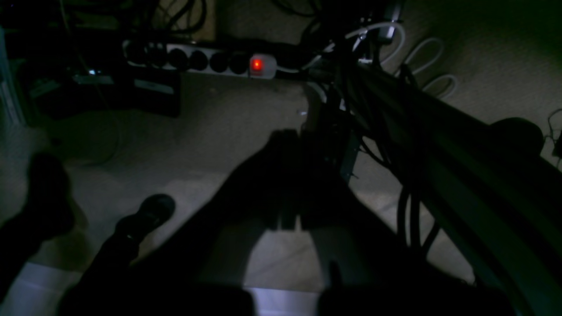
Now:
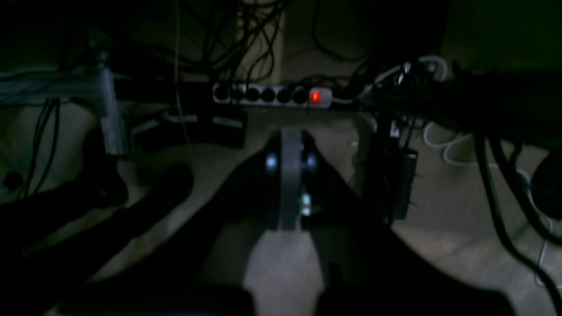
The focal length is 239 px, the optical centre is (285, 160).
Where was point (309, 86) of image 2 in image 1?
[250, 51]
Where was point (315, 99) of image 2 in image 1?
[257, 69]
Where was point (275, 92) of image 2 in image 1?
[208, 56]
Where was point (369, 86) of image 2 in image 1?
[318, 56]
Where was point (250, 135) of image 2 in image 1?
[186, 101]
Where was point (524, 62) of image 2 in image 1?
[484, 32]
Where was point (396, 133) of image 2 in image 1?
[344, 107]
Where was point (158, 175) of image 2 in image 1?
[78, 143]
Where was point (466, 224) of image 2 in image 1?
[401, 185]
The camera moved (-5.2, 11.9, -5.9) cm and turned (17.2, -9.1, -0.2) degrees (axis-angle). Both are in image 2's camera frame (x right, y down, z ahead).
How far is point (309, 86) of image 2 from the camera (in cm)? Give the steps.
In image 1: (250, 51)
Lens distortion: small
Without the rotation = (250, 51) rotated by (-17.2, 9.1, 0.2) degrees = (290, 130)
Parallax in y = 130 - 86 = 44 px
Pixels from centre = 130 - 160 = -30 px
Depth = (focal length * move down - pixels from centre * move ahead) / parallax = (239 * 11.9 - (-30) * (-5.9)) / 44 = (2844.1 - 177) / 44 = 2667.1 / 44 = 60.6 cm
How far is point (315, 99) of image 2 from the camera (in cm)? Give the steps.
In image 1: (257, 69)
Lens distortion: small
Without the rotation = (257, 69) rotated by (-17.2, 9.1, 0.2) degrees = (296, 145)
Parallax in y = 145 - 99 = 46 px
Pixels from centre = 145 - 160 = -15 px
Depth = (focal length * move down - pixels from centre * move ahead) / parallax = (239 * 11.9 - (-15) * (-5.9)) / 46 = (2844.1 - 88.5) / 46 = 2755.6 / 46 = 59.9 cm
